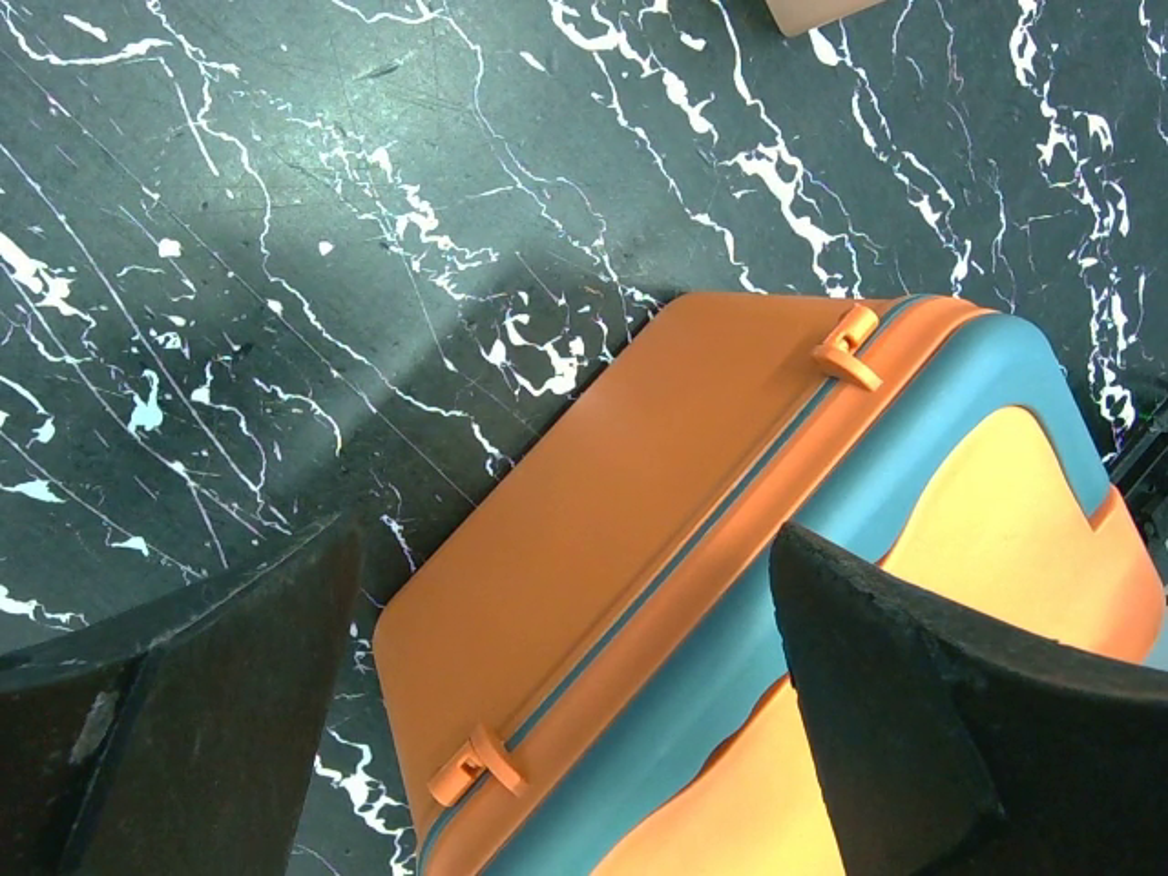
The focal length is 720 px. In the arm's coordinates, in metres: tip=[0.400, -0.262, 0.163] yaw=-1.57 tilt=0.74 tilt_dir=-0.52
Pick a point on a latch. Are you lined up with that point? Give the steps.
Latch: at (842, 345)
Spot straight below the gripper: (415, 410)
Offset right in the picture ~ 0.085 m
Offset up in the picture ~ 0.034 m
Picture right, in the arm's axes = (cos(yaw), sin(yaw)) = (cos(-1.57), sin(-1.57)) = (0.001, -1.000)
Picture up, in the arm's axes = (-sin(yaw), cos(yaw)) = (1.000, 0.001)
Move = offset right * picture right + offset up * picture up = 0.085 * (0.001, -1.000) + 0.034 * (1.000, 0.001) = (0.034, -0.085) m
New position = tip + move = (0.400, -0.262) + (0.034, -0.085) = (0.434, -0.347) m
Distance to move = sqrt(0.034**2 + (-0.085)**2) = 0.092 m
Lined up (within 0.02 m)? 0.092 >= 0.02, so no
